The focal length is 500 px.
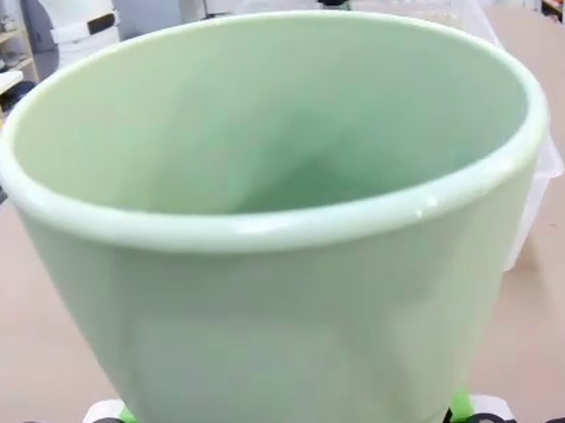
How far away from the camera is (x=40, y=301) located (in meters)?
0.28

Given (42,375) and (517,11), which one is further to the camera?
(517,11)

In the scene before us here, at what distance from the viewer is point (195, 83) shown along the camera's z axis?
0.11 meters

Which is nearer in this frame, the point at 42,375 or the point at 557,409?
the point at 557,409

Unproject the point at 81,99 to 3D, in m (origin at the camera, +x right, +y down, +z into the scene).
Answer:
(-0.039, -0.022, 0.090)

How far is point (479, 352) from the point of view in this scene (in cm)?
21.4

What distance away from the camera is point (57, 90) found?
0.278 ft

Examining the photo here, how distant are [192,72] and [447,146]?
57mm

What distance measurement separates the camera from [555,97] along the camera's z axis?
0.44m

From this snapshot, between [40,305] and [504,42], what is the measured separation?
24.18 inches

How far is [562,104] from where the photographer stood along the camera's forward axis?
0.43 m

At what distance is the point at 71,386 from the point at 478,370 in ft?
0.63

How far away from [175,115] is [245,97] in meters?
0.02

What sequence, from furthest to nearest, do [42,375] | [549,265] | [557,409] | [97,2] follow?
[97,2] → [549,265] → [42,375] → [557,409]

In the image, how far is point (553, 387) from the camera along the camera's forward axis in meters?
0.19

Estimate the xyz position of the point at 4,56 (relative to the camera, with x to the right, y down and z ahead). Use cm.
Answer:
(-186.4, -103.7, 292.3)

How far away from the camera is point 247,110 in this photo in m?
0.12

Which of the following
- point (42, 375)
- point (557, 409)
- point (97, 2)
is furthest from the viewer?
point (97, 2)

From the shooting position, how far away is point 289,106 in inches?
4.56

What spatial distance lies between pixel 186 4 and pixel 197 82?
3.93 metres

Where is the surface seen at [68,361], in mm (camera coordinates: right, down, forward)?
(-110, 77, 237)
